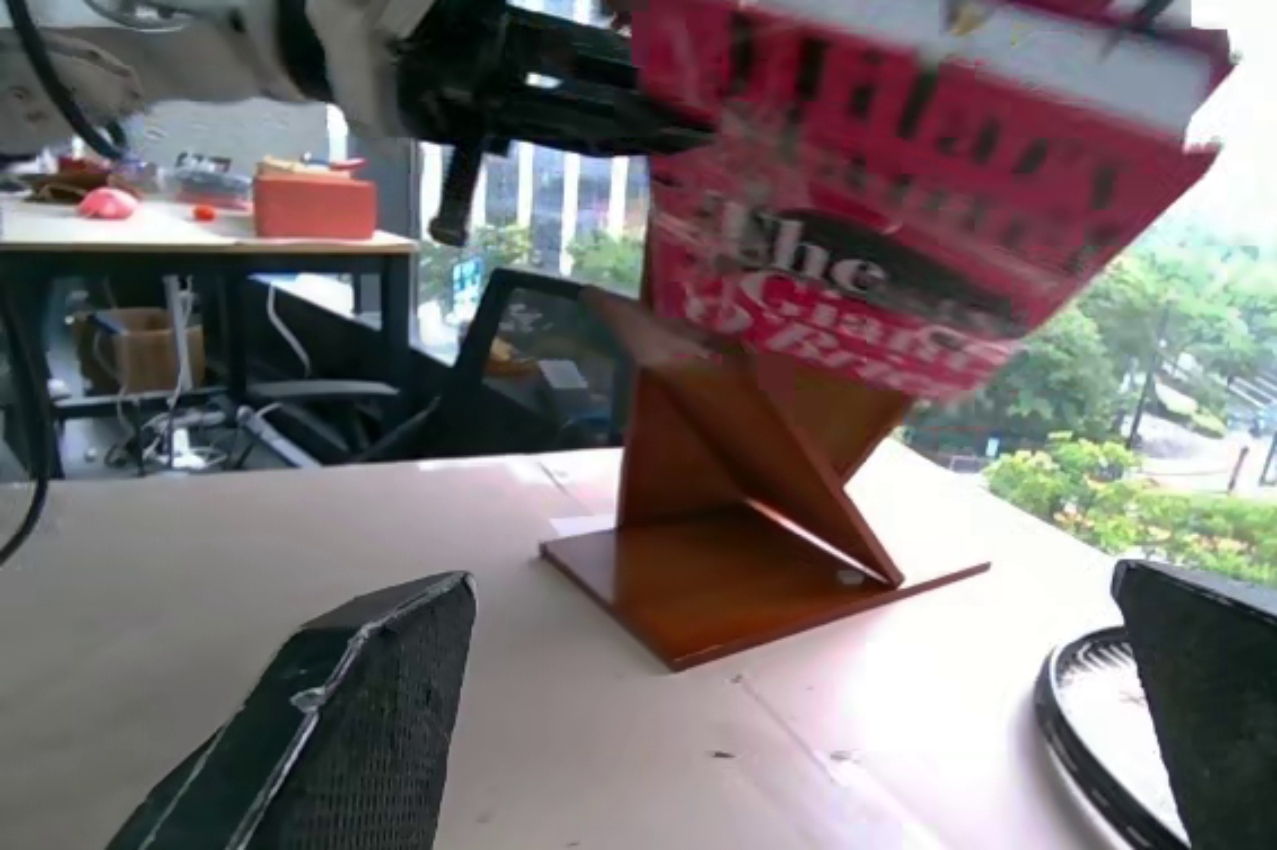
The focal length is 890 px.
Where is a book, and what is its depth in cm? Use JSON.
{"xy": [939, 147], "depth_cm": 26.8}
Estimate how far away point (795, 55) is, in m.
0.26
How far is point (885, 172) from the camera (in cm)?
28.9
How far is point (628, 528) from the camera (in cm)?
56.8
